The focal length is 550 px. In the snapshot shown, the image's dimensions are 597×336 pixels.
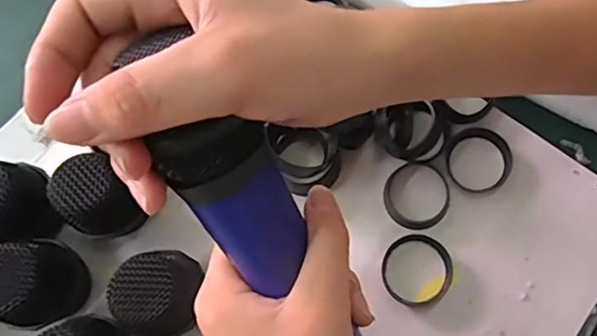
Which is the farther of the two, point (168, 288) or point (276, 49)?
point (168, 288)

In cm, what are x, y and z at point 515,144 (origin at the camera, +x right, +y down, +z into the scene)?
(14.9, -1.6, 35.8)

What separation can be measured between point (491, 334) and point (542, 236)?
0.232 ft

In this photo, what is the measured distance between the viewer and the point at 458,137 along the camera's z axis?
1.185ft

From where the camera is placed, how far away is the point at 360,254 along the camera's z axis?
1.158ft

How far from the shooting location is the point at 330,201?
0.871 feet

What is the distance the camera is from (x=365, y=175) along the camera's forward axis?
0.37m

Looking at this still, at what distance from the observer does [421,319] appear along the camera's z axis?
33.4 centimetres

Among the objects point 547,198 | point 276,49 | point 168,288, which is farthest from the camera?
point 547,198

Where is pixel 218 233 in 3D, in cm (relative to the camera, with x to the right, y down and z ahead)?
(-3.2, 2.7, 24.3)

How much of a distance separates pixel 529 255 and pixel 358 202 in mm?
116

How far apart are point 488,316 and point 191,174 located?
213 mm

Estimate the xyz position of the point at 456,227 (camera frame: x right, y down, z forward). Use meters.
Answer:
(0.103, 0.039, 0.349)

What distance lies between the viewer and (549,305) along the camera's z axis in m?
0.33

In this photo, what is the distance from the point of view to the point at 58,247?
1.137ft

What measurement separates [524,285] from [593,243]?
2.17 inches

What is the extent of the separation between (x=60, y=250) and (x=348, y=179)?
0.578 ft

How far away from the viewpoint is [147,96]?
0.607ft

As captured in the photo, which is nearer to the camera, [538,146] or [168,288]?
[168,288]

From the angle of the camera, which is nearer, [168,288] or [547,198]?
[168,288]

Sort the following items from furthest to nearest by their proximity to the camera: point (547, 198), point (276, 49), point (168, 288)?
point (547, 198), point (168, 288), point (276, 49)

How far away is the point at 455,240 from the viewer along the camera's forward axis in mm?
346

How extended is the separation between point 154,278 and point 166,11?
152 millimetres
